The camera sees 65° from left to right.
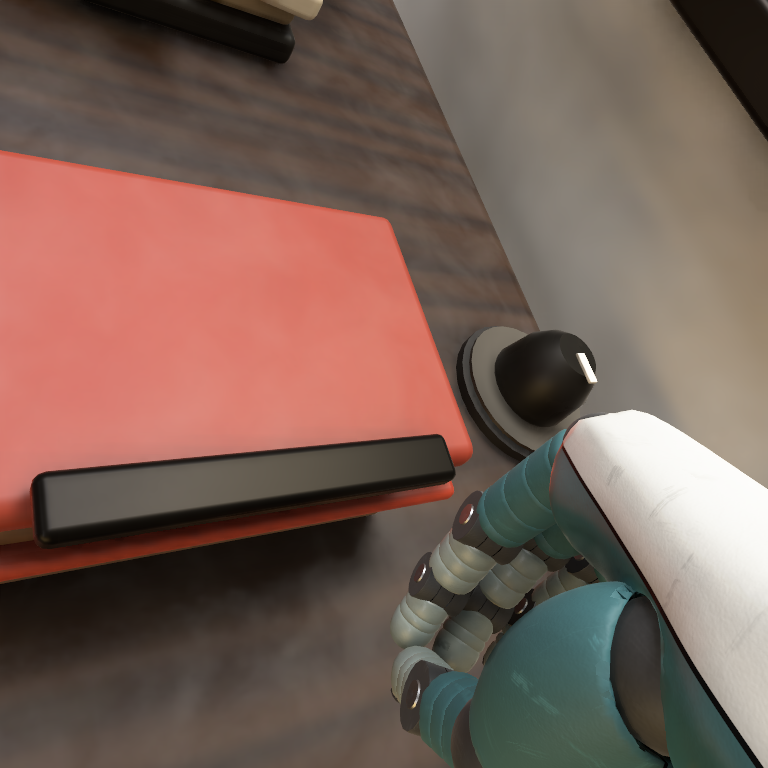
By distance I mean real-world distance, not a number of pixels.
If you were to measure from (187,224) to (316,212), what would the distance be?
0.238 feet

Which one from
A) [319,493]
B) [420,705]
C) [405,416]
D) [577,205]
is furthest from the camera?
[577,205]

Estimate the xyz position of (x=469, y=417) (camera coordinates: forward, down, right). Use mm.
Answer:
(442, 25, 63)

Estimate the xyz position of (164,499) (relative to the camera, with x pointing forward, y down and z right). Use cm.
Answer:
(18.7, 3.6, -6.9)

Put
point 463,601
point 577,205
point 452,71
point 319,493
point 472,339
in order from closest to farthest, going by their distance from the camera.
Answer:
point 463,601 < point 319,493 < point 472,339 < point 577,205 < point 452,71

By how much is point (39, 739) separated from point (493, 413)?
31.6 cm

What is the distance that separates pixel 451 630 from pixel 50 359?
0.519 ft

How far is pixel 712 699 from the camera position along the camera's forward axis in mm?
70

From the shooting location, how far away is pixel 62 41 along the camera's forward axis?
1.322ft

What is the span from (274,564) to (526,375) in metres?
0.222

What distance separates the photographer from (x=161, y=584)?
0.278 metres

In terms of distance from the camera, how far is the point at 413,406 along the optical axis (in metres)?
0.279

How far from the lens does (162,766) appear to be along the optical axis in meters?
0.246

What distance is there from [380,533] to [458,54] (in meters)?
0.800

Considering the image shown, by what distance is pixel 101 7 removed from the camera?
439mm

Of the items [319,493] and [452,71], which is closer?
[319,493]

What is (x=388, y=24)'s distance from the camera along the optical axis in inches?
26.47

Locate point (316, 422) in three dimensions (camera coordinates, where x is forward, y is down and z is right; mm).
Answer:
(246, 16, -28)

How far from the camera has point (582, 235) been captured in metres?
0.727

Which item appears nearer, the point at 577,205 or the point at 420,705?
the point at 420,705

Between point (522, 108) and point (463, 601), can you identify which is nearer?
point (463, 601)

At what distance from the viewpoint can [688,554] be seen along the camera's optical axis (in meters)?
0.086

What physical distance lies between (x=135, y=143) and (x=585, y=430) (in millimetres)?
377
